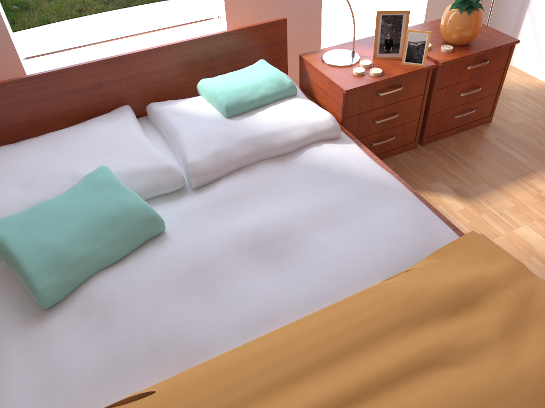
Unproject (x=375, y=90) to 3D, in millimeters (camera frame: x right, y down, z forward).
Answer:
(416, -459, 1906)

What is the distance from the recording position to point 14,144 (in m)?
1.73

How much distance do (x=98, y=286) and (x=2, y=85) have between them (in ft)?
3.03

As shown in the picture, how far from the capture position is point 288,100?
5.98 ft

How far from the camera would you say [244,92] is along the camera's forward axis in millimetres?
1783

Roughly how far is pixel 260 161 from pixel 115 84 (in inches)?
27.2

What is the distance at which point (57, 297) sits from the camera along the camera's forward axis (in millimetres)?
1225

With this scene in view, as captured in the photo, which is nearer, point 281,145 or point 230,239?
point 230,239

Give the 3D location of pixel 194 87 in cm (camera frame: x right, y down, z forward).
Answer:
(-34, -50, 204)

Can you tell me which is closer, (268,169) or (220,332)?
(220,332)

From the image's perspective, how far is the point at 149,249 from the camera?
1.39 metres

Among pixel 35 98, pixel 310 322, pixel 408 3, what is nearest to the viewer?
pixel 310 322

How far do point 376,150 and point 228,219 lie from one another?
0.93 m

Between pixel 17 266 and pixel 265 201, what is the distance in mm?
738

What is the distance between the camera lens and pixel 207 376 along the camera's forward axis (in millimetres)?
1053

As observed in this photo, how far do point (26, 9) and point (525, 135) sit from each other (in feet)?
11.6

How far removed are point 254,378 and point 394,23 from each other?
1524 mm

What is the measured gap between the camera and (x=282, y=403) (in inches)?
39.6

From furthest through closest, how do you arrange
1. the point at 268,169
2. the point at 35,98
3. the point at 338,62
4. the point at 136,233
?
the point at 338,62 > the point at 35,98 > the point at 268,169 > the point at 136,233

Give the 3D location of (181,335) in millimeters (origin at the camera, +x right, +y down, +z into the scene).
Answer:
(-227, 328, 1174)

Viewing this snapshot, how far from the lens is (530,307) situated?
1153mm

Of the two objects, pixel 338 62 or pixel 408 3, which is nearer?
pixel 338 62

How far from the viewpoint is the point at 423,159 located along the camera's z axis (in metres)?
2.17
